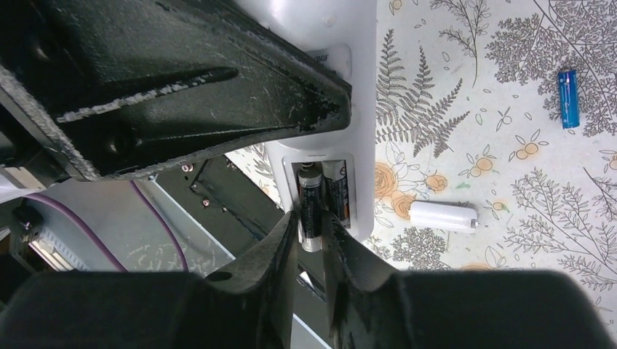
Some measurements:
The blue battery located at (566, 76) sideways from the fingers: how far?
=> Right: 0.186 m
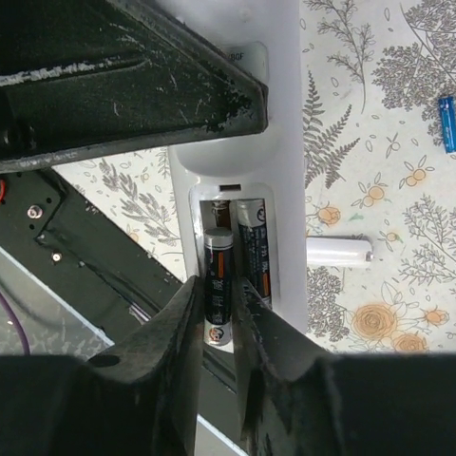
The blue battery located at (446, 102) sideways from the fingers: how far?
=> Right: 0.173 m
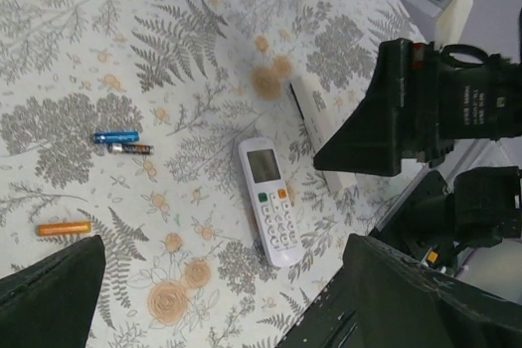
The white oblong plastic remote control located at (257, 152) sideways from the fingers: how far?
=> Right: 0.030 m
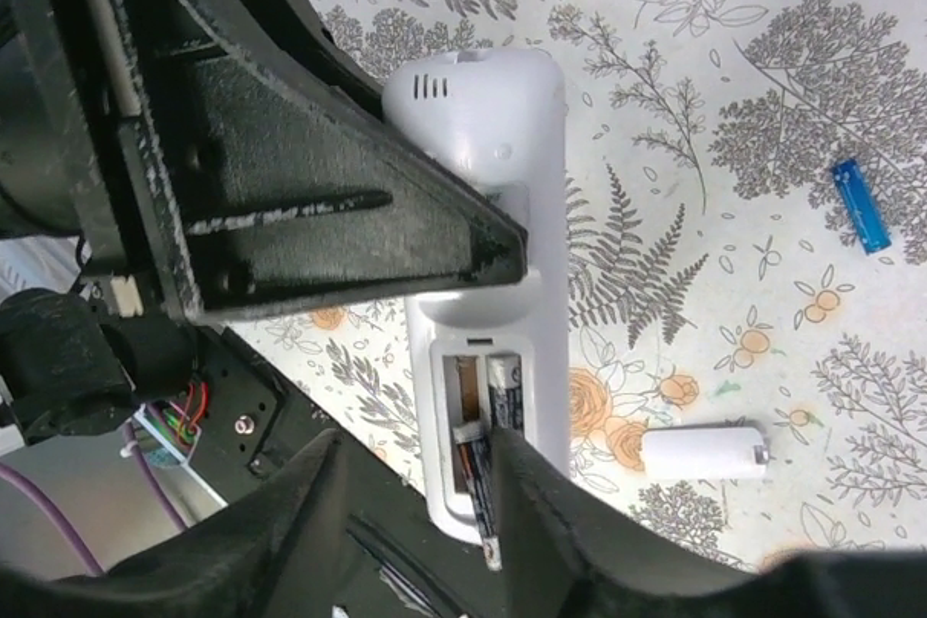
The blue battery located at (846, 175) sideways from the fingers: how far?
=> Right: 0.190 m
